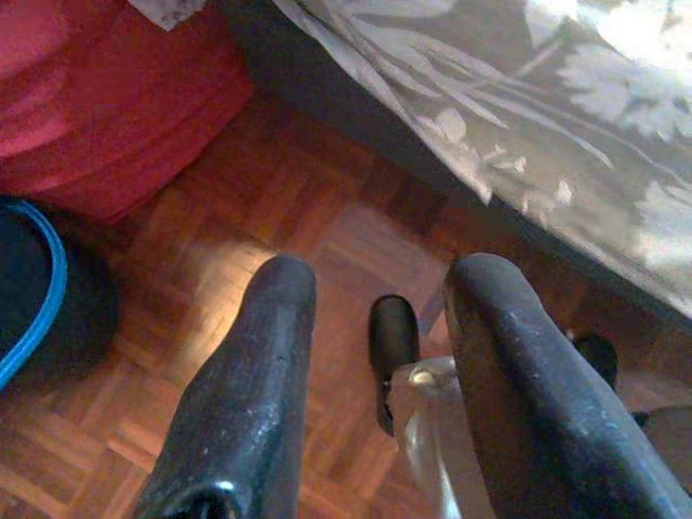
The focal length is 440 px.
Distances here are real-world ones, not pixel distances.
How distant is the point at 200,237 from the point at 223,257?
4.6cm

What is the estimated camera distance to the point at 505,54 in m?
0.280

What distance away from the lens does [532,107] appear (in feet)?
1.024

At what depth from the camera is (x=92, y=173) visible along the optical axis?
0.471 meters

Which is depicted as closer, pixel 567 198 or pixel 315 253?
pixel 567 198

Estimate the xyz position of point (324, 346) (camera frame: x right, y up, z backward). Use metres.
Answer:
(-0.034, -0.127, -0.626)

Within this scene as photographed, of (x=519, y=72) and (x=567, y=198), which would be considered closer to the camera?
(x=519, y=72)

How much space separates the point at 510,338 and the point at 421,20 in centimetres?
28.7

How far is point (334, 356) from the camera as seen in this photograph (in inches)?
24.61

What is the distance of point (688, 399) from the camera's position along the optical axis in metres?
0.612

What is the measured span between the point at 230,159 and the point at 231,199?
0.060 metres

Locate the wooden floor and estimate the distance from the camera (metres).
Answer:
[216,260], 0.633 metres

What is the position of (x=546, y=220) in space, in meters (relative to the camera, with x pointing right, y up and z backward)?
(0.179, 0.035, -0.388)

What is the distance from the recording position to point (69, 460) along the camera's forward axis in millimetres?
613

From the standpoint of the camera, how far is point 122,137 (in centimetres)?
47.1

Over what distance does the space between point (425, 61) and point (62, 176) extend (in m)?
0.376

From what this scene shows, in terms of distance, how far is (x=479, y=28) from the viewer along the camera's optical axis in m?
0.273

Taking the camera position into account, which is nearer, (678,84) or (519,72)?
(678,84)
